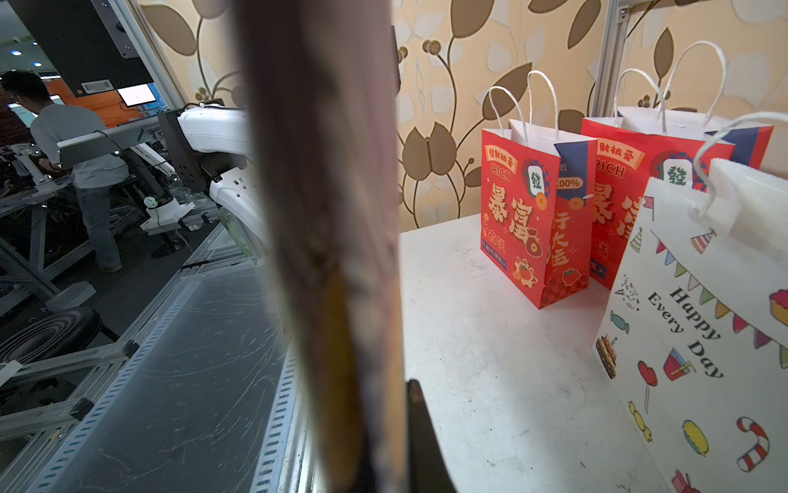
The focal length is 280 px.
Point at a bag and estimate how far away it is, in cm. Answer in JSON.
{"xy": [537, 161], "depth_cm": 40.5}
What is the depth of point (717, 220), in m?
0.22
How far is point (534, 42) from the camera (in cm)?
65.8
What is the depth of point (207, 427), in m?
0.45
